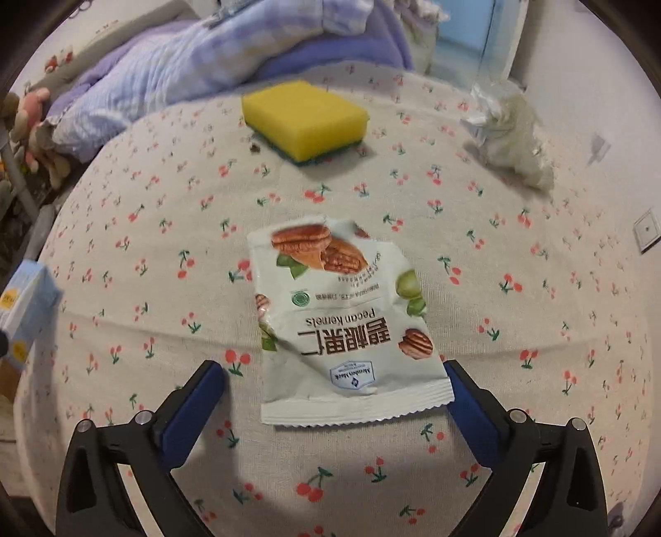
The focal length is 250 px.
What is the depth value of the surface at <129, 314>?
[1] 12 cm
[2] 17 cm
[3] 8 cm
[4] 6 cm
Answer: 1
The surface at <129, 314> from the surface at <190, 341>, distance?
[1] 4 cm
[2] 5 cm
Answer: 2
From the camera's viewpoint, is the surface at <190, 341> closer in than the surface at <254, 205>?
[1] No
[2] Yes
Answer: 2
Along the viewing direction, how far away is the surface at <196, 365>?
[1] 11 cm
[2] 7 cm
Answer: 1
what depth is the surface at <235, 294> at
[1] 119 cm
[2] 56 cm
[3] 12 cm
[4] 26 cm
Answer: 3
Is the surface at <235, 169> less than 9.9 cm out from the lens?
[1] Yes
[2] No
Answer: 2
